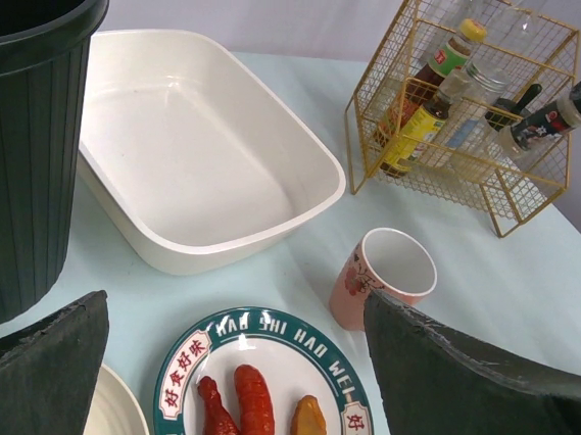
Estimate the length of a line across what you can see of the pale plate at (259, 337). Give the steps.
Physical size: about 19.8 cm
Edge pixels: (154, 398), (366, 398)
Size in pixels = 366 - 154 = 212 px
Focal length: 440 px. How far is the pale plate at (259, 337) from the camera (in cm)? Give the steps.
Depth = focal length * physical size / size in pixels = 440 * 19.8 / 212 = 41.1 cm
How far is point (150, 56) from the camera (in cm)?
61.9
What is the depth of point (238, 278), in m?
0.487
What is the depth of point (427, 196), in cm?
68.8
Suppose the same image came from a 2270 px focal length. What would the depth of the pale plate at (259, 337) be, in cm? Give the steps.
Depth = focal length * physical size / size in pixels = 2270 * 19.8 / 212 = 212.0 cm
